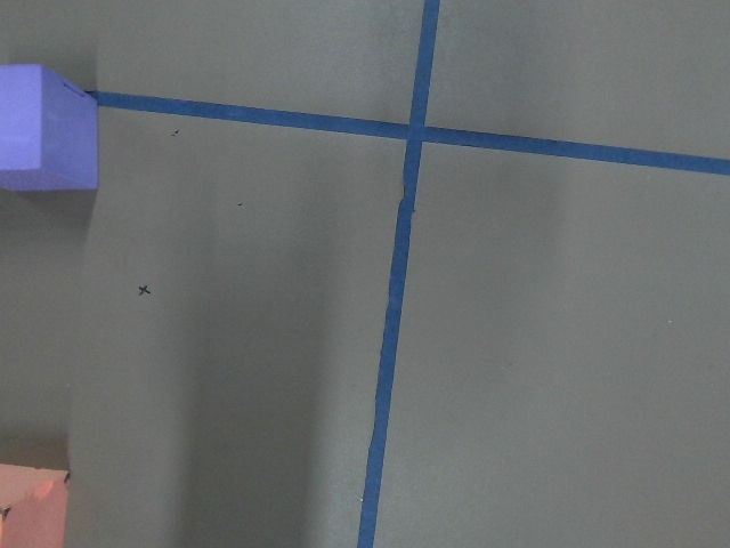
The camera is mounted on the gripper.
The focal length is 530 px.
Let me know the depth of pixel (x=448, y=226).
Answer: About 34.7 cm
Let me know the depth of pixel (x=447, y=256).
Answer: About 34.6 cm
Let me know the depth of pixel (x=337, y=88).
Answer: About 35.1 cm
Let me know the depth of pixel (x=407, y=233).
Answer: About 34.7 cm
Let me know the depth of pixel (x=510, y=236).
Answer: About 34.6 cm
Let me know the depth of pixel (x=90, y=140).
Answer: About 34.5 cm
